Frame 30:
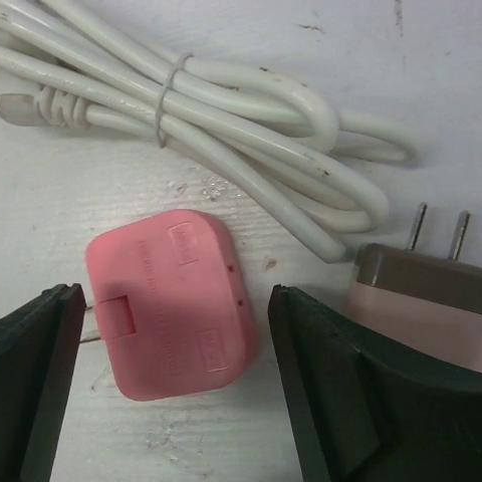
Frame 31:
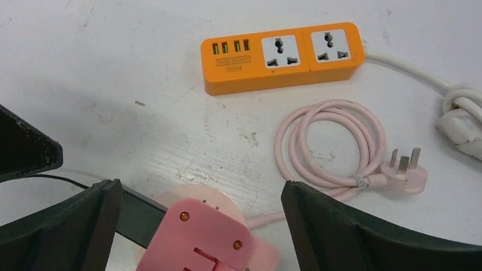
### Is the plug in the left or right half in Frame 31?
left

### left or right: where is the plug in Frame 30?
right

